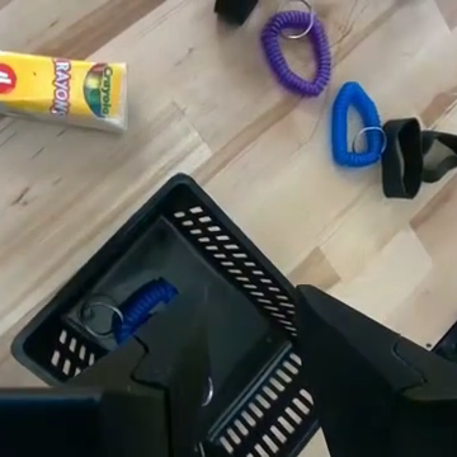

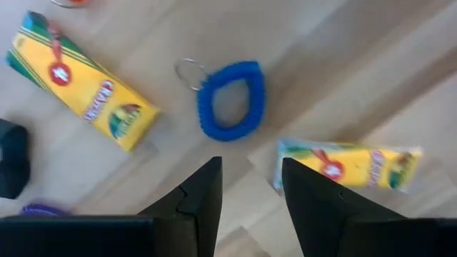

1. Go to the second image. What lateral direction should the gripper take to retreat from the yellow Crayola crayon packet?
right
